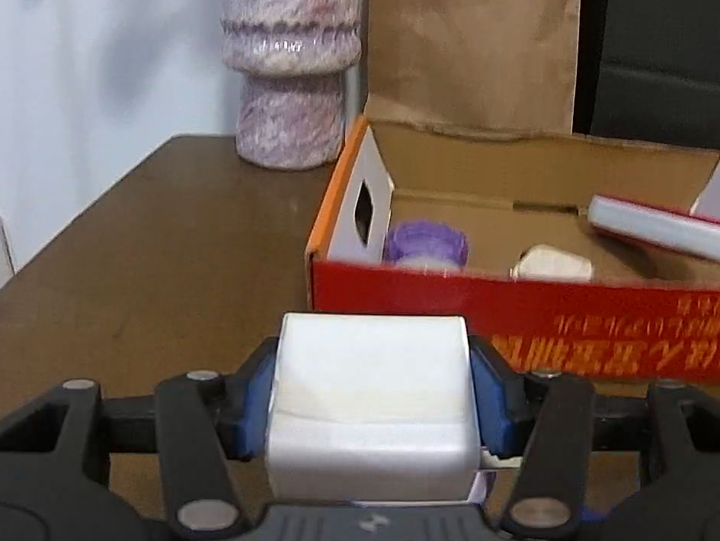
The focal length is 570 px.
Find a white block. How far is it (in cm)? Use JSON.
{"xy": [372, 402], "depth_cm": 11.5}
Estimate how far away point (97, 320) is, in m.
0.311
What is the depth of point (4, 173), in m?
0.704
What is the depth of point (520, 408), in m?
0.103
